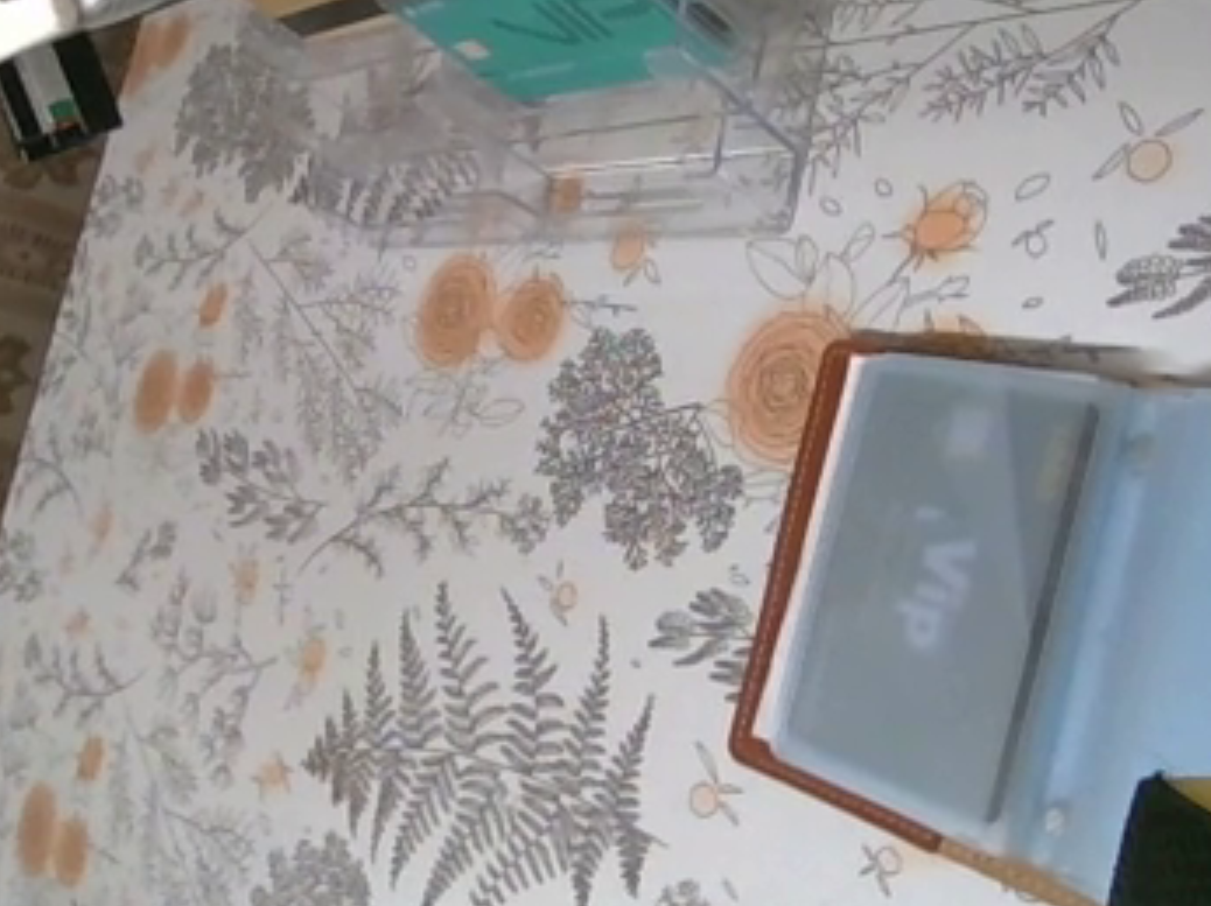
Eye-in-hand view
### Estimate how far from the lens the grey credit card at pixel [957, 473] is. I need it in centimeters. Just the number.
29.0

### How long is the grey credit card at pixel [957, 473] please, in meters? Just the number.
0.094

